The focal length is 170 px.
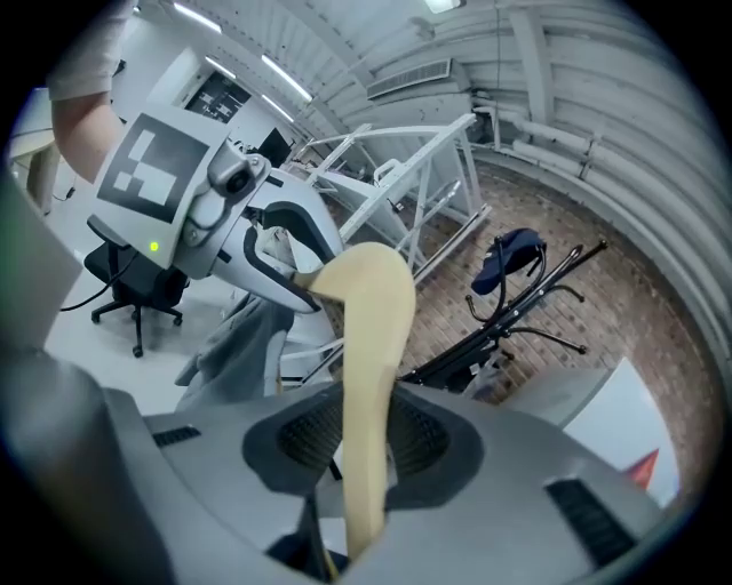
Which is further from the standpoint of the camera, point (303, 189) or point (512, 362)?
point (512, 362)

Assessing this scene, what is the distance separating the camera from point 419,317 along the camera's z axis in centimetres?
103.9

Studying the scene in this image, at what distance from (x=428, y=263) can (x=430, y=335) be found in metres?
0.43

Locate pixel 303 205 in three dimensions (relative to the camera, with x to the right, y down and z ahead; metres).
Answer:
(-0.051, -0.071, 0.124)

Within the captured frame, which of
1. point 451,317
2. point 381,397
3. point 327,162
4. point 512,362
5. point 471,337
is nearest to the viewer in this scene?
point 381,397

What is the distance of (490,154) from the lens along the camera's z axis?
1018 millimetres

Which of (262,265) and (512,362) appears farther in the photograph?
(512,362)

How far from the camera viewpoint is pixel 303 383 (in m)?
1.32

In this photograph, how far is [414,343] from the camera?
1004 millimetres

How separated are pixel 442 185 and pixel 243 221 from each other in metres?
1.14

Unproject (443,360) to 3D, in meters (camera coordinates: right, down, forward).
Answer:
(0.221, 0.195, 0.461)

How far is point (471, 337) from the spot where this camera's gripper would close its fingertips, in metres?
0.45

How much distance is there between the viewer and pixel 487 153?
3.378 ft

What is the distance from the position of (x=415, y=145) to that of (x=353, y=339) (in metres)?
1.03

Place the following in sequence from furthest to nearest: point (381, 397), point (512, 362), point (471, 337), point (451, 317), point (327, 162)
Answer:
point (327, 162)
point (451, 317)
point (512, 362)
point (471, 337)
point (381, 397)

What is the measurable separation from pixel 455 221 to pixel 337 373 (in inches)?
55.79

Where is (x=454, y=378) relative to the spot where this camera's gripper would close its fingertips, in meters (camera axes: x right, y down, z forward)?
(0.293, 0.227, 0.392)

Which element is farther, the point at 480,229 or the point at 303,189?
the point at 480,229

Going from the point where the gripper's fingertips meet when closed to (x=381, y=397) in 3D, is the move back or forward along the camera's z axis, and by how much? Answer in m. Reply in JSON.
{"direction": "back", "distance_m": 0.020}

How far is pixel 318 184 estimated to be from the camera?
1324 millimetres

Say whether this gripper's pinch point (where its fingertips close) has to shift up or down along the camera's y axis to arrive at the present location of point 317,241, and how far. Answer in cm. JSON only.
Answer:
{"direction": "up", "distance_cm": 9.8}

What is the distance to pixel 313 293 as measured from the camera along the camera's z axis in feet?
0.48

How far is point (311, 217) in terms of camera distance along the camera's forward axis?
0.13 m

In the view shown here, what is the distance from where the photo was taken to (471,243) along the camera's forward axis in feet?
3.21

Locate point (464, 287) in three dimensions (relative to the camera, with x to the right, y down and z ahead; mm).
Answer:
(571, -36, 933)

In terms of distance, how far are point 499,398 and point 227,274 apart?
107.0 cm

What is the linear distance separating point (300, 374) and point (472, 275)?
56.73 inches
